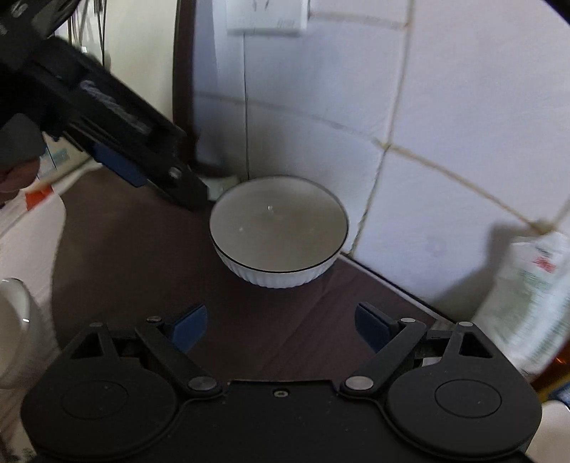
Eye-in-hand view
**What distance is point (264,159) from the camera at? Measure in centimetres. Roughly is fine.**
26 centimetres

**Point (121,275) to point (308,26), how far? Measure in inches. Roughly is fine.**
11 inches

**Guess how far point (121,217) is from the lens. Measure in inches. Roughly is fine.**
12 inches

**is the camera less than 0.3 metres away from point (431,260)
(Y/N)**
Y

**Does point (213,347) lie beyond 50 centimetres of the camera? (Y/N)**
N

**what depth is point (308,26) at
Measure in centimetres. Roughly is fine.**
15 centimetres

